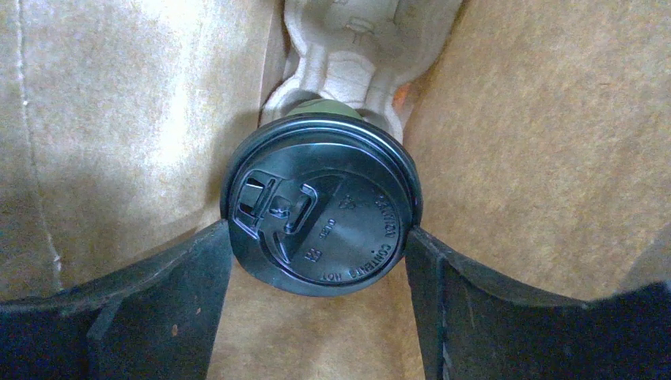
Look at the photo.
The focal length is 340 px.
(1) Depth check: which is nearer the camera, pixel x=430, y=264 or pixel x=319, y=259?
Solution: Pixel x=430, y=264
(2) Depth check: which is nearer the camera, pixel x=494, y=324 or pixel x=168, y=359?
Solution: Pixel x=494, y=324
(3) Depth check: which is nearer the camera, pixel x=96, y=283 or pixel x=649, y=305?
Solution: Pixel x=649, y=305
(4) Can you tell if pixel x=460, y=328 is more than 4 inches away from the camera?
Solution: No
